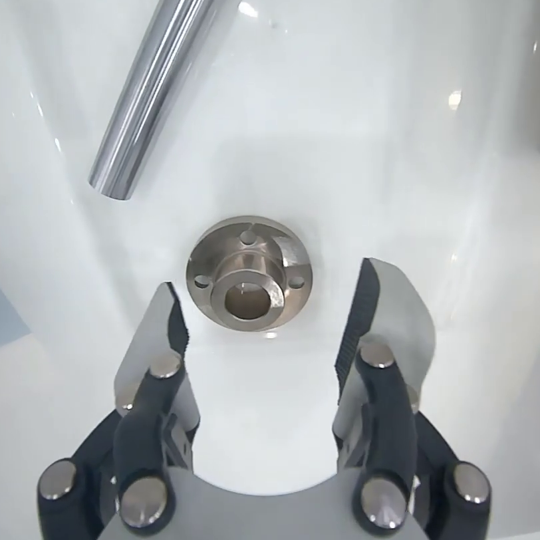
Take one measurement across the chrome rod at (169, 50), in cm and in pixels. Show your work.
Physical size ≈ 1.7 cm
Edges: (142, 38), (187, 59)
Size in pixels = √((187 - 142)² + (59 - 38)²) = 50 px
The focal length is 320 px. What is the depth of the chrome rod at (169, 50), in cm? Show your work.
Distance = focal length × physical size / size in pixels = 320 × 1.7 / 50 = 10.9 cm
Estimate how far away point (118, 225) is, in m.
0.150
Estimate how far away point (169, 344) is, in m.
0.096
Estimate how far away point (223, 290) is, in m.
0.143
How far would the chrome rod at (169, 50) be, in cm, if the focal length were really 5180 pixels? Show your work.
Distance = focal length × physical size / size in pixels = 5180 × 1.7 / 50 = 176.1 cm
